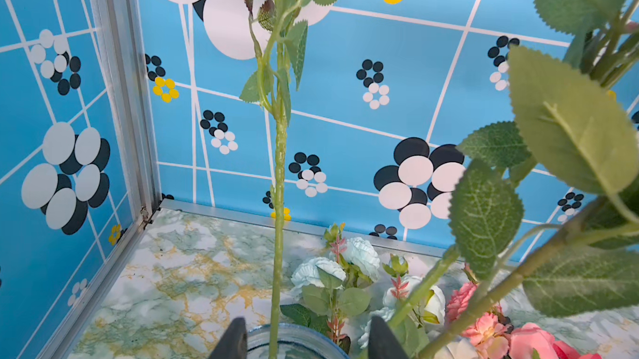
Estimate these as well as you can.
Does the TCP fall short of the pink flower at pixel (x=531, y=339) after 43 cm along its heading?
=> No
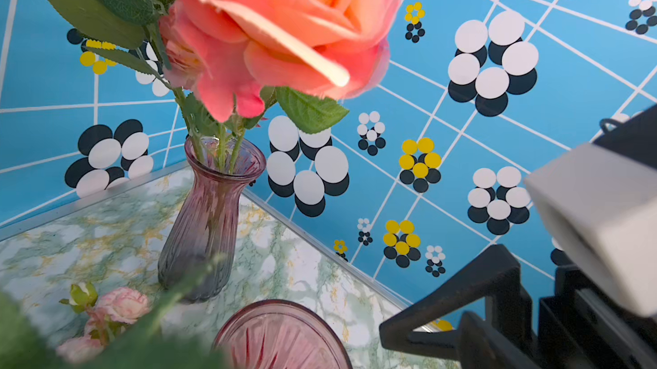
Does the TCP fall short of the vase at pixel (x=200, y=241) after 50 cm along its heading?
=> No
